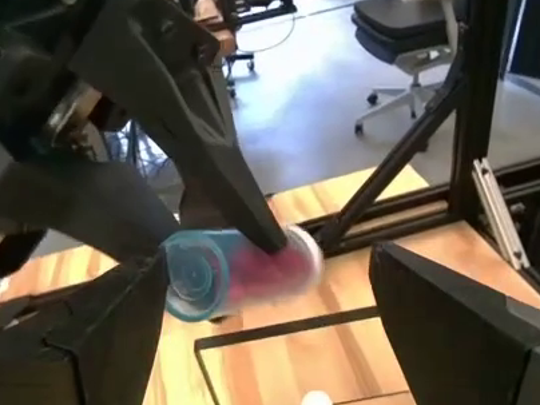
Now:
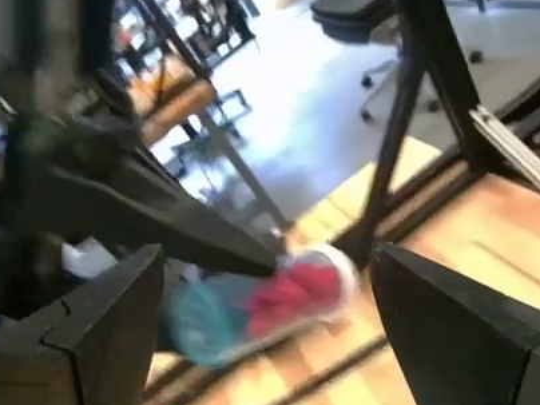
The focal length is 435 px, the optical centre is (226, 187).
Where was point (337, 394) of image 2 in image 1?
[258, 354]
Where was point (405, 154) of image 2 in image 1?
[401, 174]
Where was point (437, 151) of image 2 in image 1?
[426, 184]
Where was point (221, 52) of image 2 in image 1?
[253, 12]
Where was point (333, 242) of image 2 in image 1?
[304, 228]
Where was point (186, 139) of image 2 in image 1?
hidden
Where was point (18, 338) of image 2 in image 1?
on the gripper
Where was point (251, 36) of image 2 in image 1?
[292, 10]
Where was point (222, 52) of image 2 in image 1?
[254, 13]
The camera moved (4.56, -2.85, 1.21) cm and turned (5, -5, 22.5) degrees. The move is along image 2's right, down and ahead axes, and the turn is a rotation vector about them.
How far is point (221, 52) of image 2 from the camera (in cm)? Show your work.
Match in image 1: (253, 12)
Lens distortion: small
Corrected for the turn = (253, 12) rotated by (-5, 5, -22.5) degrees = (229, 49)
Shift in x = 229 - 221 = 8 px, too small to triangulate
Depth by eye: about 190.0 cm
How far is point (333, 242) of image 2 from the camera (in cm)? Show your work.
Match in image 1: (304, 228)
Lens distortion: small
Corrected for the turn = (304, 228) rotated by (-5, 5, -22.5) degrees = (361, 225)
Shift in x = 361 - 333 = 28 px
Pixels from centre = 361 - 226 = 135 px
Depth = (focal length * move right - pixels from centre * move ahead) / shift = (435 * 4.56 - 135 * 1.21) / 28 = (1983.6 - 163.35) / 28 = 1820.25 / 28 = 65.0 cm
